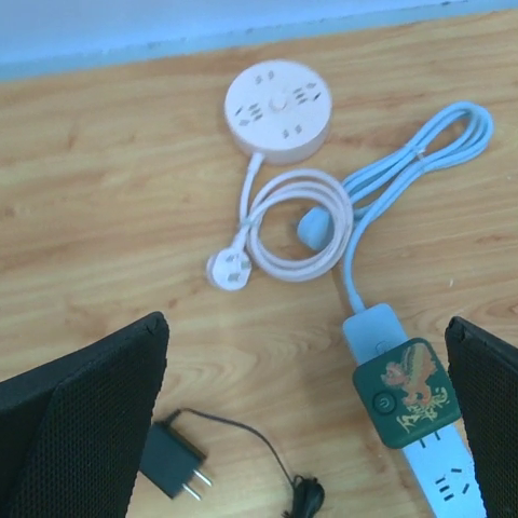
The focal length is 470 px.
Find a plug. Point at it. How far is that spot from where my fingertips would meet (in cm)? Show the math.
Where the fingertips would meet: at (303, 321), depth ≈ 14.9 cm
Plug: at (172, 459), depth ≈ 34.6 cm
Forward = object depth - fingertip depth = 34.6 - 14.9 = 19.7 cm
Right of the fingertips ≈ -9.9 cm
Down from the fingertips ≈ 12.7 cm
Distance = √(forward² + right² + down²) = √(19.7² + (-9.9)² + 12.7²) = 25.4 cm
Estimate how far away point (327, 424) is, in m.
0.379
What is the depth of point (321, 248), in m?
0.404
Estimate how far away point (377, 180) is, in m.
0.422
